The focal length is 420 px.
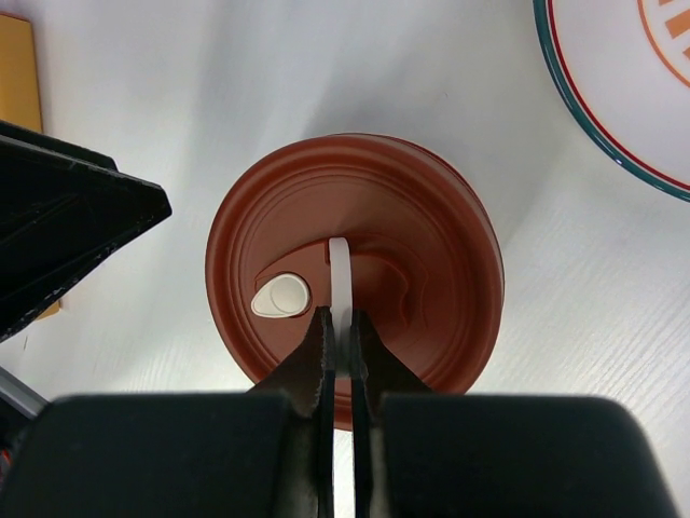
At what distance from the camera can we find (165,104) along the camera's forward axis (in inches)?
9.77

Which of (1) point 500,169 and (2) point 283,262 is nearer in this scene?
(2) point 283,262

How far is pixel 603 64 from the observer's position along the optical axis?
0.171 m

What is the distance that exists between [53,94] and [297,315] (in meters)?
0.243

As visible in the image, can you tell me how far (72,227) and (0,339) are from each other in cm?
3.9

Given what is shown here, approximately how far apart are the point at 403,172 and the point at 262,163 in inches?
1.99

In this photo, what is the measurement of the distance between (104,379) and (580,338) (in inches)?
13.07

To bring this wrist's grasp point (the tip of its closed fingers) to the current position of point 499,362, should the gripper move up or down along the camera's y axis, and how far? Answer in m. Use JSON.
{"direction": "down", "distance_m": 0.033}

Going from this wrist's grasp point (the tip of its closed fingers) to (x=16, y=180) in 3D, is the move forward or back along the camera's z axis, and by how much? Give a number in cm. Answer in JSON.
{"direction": "back", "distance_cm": 3.0}

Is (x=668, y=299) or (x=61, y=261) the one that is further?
(x=668, y=299)

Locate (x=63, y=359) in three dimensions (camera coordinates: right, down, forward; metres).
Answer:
(-0.230, 0.077, 0.335)

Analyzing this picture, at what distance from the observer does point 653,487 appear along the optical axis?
30 mm

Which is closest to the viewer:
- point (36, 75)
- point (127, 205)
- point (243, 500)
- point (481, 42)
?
point (243, 500)

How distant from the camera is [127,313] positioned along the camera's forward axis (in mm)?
300

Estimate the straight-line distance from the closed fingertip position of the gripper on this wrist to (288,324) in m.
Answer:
0.025

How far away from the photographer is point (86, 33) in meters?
0.253

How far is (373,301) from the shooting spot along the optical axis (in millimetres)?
149

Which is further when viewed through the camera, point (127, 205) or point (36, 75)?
point (36, 75)

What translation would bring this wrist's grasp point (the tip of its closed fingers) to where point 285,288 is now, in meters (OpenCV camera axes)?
(-0.022, -0.010, 0.008)

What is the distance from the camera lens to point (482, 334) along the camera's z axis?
0.140 meters

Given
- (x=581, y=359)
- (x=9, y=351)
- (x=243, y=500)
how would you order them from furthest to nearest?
(x=9, y=351) → (x=581, y=359) → (x=243, y=500)

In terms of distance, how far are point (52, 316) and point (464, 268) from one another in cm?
33.2

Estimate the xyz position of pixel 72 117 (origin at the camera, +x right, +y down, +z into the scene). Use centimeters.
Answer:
(-18.0, -9.5, 27.1)

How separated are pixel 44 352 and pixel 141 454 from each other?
0.390 m

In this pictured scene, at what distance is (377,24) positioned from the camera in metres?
0.202

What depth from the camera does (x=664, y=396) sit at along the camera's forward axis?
0.205 metres

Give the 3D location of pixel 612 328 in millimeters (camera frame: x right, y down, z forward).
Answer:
(129, 32, 204)
